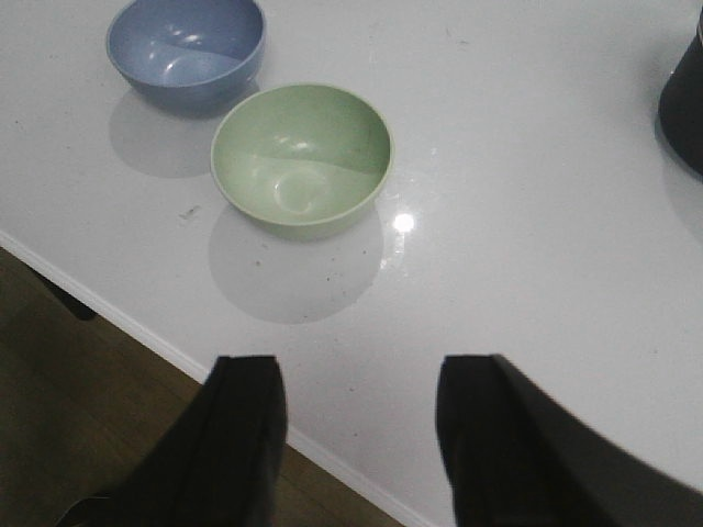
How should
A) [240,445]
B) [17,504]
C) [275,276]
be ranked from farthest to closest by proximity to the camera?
[17,504]
[275,276]
[240,445]

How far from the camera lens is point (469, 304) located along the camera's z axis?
15.76 inches

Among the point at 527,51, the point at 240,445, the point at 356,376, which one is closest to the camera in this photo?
the point at 240,445

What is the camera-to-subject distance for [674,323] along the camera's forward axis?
0.39 meters

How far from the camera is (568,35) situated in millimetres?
543

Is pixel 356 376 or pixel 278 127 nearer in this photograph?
pixel 356 376

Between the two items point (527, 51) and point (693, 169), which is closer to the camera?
point (693, 169)

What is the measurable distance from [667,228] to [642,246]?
0.03 meters

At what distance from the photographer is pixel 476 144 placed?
474mm

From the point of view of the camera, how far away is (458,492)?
0.318ft

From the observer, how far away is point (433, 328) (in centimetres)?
39.1

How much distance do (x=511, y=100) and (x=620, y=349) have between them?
0.794ft

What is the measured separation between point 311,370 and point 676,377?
0.25 metres

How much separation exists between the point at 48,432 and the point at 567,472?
4.012 ft

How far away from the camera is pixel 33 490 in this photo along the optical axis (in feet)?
3.37

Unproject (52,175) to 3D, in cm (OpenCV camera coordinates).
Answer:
(-24.9, -6.4, 46.0)

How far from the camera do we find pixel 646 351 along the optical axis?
38.3cm

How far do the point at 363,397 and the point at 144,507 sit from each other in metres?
0.30

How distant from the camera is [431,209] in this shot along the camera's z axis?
44.1 cm

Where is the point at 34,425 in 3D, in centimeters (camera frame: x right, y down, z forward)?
(-62.3, 34.7, 108.5)

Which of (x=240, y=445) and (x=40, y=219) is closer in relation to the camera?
(x=240, y=445)

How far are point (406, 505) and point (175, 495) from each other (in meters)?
0.29

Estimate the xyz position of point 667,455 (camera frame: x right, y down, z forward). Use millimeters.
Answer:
(204, 131, 349)
